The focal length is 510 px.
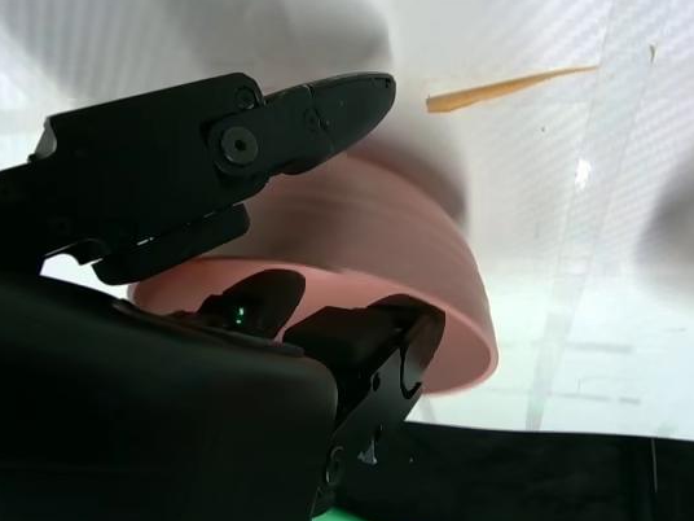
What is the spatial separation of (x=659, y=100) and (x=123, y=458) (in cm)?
15.1

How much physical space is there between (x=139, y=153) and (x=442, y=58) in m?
0.090

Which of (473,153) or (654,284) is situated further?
(654,284)

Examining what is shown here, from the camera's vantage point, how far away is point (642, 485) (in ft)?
2.071

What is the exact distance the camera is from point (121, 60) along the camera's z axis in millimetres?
161

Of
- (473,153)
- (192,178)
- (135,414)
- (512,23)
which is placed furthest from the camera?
(473,153)

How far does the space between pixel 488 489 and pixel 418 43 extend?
2.243 feet

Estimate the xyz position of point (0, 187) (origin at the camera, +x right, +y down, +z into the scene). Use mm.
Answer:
(-47, -10, 69)

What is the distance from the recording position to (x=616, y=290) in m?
0.227

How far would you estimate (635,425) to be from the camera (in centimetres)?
39.5

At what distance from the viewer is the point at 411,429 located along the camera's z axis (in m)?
0.747

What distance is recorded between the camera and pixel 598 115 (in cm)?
14.5

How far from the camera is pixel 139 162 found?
82 millimetres

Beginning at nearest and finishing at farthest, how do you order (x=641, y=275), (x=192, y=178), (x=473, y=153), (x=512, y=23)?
(x=192, y=178) → (x=512, y=23) → (x=473, y=153) → (x=641, y=275)

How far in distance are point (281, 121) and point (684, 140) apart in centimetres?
12.3

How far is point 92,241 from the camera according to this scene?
7.9 cm

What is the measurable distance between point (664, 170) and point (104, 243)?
16.2cm

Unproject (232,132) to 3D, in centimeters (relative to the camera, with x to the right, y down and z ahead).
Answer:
(-2.0, -2.3, 9.1)

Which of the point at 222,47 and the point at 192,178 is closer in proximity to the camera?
the point at 192,178

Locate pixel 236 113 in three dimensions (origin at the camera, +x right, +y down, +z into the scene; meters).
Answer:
(-0.020, -0.027, 0.093)

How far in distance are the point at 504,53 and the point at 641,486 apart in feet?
2.238

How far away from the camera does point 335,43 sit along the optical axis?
141 millimetres

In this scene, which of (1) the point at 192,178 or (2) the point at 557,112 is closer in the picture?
(1) the point at 192,178
